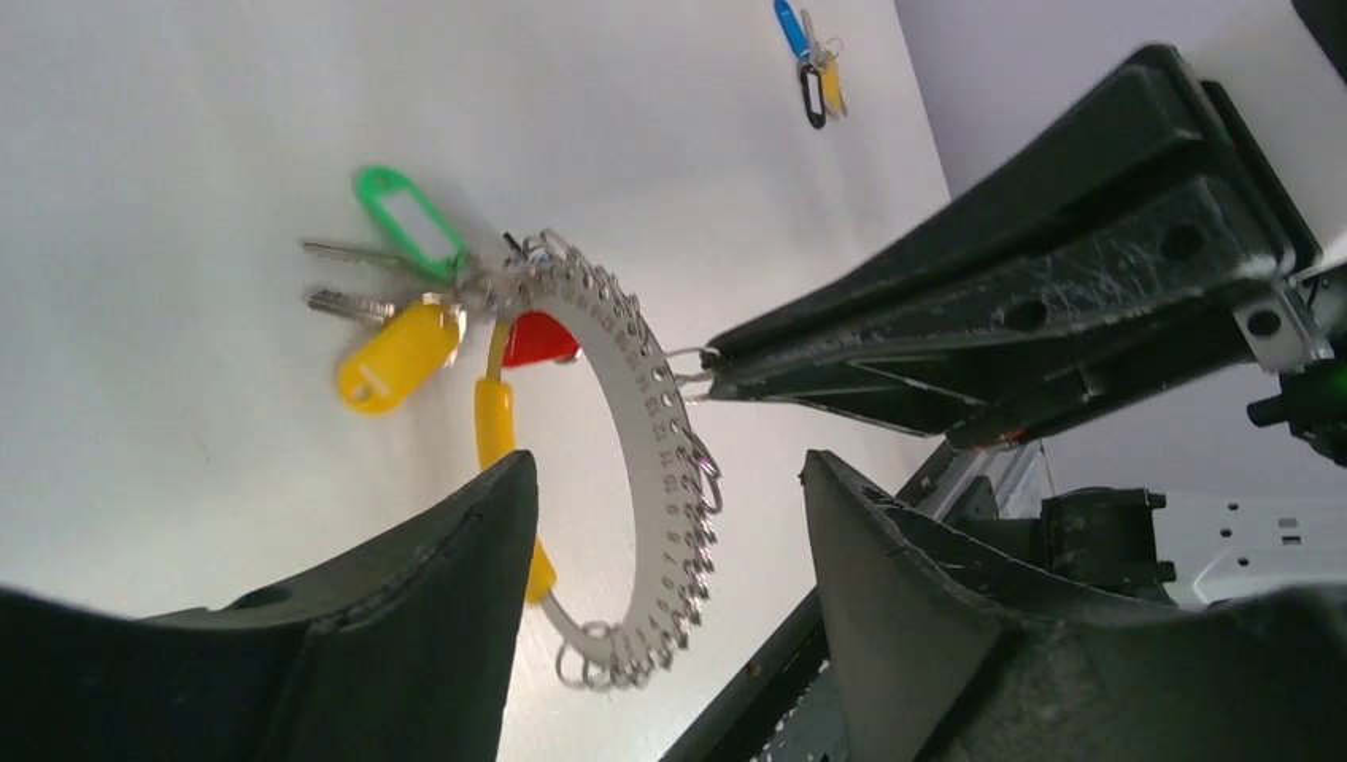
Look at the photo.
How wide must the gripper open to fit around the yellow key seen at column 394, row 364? 2.2 cm
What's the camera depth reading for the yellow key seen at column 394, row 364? 23.0 cm
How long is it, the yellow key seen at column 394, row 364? 4.9 cm
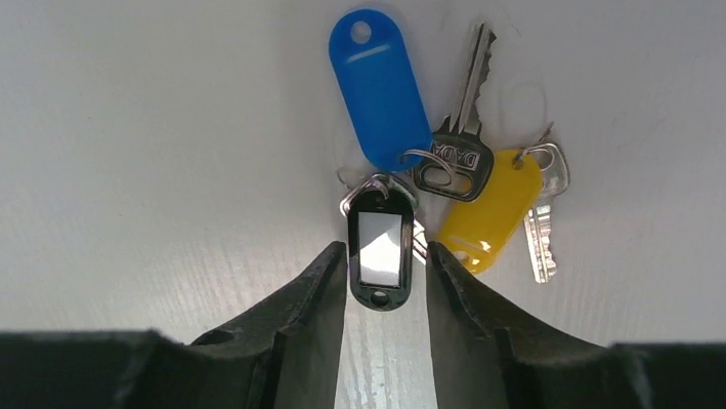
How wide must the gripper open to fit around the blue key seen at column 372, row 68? 2.2 cm
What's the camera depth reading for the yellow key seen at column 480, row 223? 14.6 cm
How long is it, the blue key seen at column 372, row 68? 4.9 cm
